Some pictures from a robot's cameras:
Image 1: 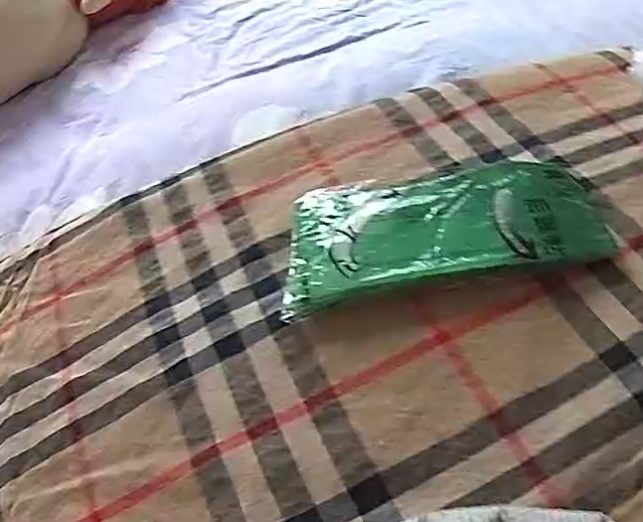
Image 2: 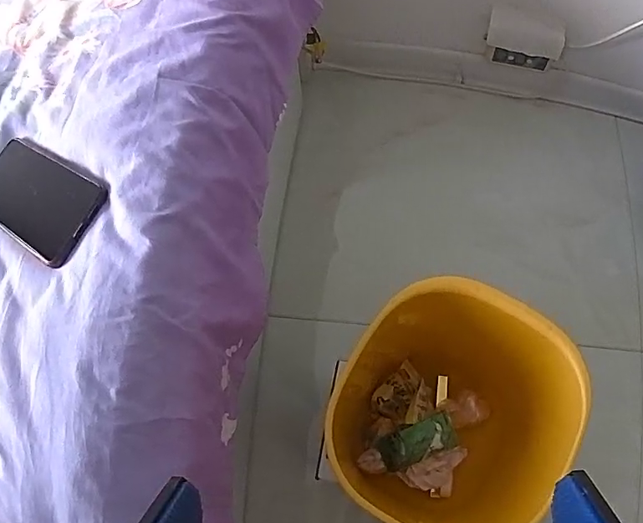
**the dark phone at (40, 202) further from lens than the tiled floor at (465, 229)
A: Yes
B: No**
B: No

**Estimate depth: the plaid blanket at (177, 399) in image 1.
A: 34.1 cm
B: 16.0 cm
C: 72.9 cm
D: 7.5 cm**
B: 16.0 cm

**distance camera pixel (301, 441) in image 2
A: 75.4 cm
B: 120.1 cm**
A: 75.4 cm

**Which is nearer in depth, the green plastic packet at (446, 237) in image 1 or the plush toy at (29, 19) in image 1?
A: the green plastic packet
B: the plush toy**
A: the green plastic packet

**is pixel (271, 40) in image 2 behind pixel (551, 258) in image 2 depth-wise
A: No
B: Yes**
A: No

